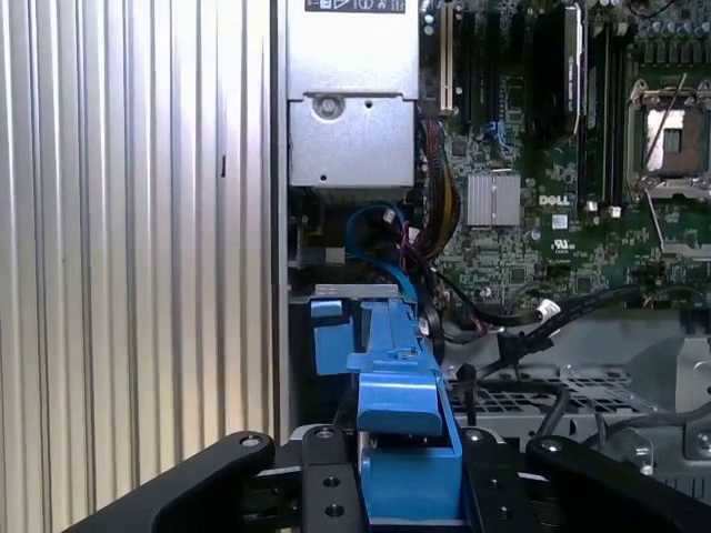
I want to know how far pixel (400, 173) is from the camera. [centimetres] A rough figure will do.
Looks like 22cm.
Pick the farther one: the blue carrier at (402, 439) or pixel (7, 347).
Pixel (7, 347) sits farther back.
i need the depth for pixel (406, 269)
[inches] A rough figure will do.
That's 11in.
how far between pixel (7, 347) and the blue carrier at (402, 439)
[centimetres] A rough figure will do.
It comes to 42cm.
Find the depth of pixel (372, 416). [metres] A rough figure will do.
Estimated at 0.10m.
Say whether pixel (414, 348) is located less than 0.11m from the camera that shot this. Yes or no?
no
